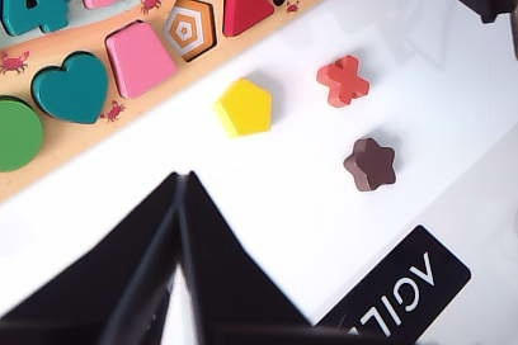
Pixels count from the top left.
In the gripper's forward direction, the gap from the tips to the black label near x=395, y=289 measures 0.21 m.
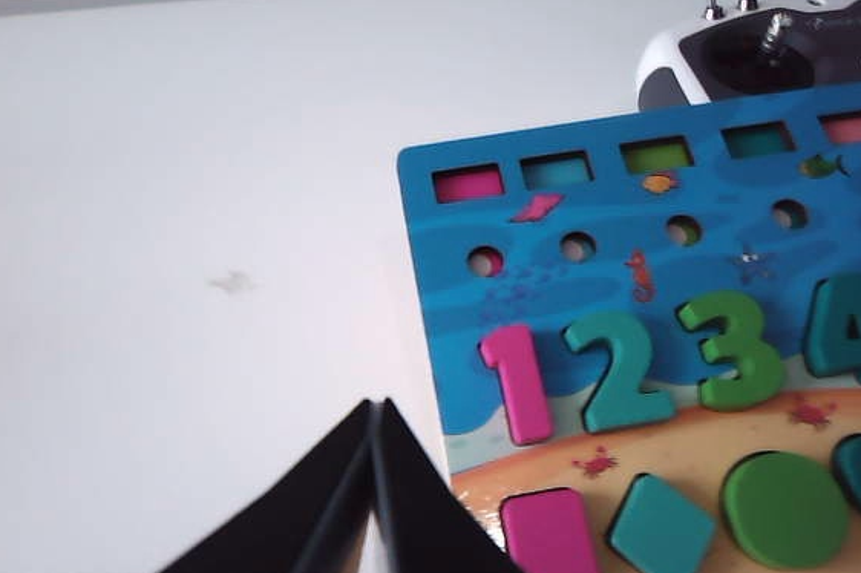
In the gripper's forward direction, the gap from the tips to the remote controller near x=768, y=51 measures 0.23 m.
